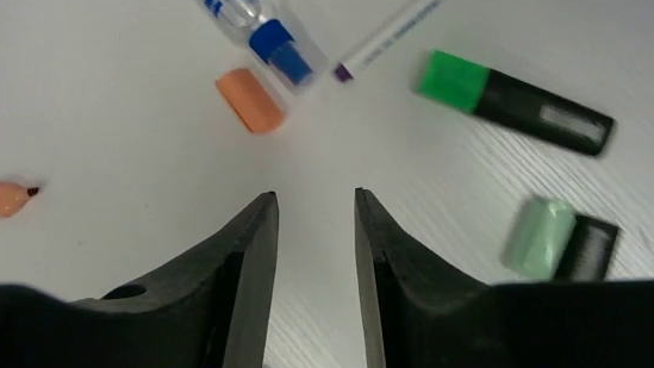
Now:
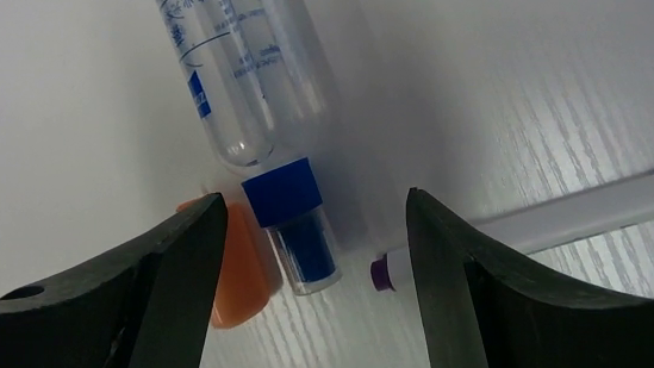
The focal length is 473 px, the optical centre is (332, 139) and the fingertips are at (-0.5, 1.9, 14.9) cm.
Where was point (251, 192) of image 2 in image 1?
[254, 41]
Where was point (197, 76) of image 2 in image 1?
out of view
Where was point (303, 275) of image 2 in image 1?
[294, 82]
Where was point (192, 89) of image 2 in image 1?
[207, 0]
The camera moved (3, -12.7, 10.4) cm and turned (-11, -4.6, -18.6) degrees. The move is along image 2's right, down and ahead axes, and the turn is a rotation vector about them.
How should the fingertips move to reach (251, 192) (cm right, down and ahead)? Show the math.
In image 1: (254, 41)
Lens distortion: small
With the camera's turn undone = (254, 41) rotated by (11, 4.6, 18.6) degrees = (341, -71)
Shift in y = -71 − 192 = -263 px
Pixels from centre = -71 − 139 = -210 px
Depth = (focal length × move down − pixels from centre × move ahead) / shift = (473 × (-12.7) − (-210) × 10.4) / (-263) = (-6007.1 − (-2184)) / (-263) = -3823.1 / (-263) = 14.5 cm
Right of the camera = (x − centre x) × depth / focal length = (251 − 332) × 14.5 / 473 = -2.5 cm
Down from the camera = (y − centre y) × depth / focal length = (192 − 139) × 14.5 / 473 = 1.6 cm
Offset = (right, down, depth) − fingertips = (-2.5, 1.6, 14.5) − (-0.5, 1.9, 14.9) = (-2.0, -0.3, -0.4) cm
Is that point where the fingertips would close? yes
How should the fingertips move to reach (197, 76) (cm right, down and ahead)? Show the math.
In image 1: out of view, so can't triangulate
Depth ≈ 14.2 cm
Right of the camera = (x − centre x) × depth / focal length = (197 − 332) × 14.2 / 473 = -4.1 cm
Down from the camera = (y − centre y) × depth / focal length = (76 − 139) × 14.2 / 473 = -1.9 cm
Offset = (right, down, depth) − fingertips = (-4.1, -1.9, 14.2) − (-0.5, 1.9, 14.9) = (-3.6, -3.8, -0.7) cm
Is that point where the fingertips would close? no
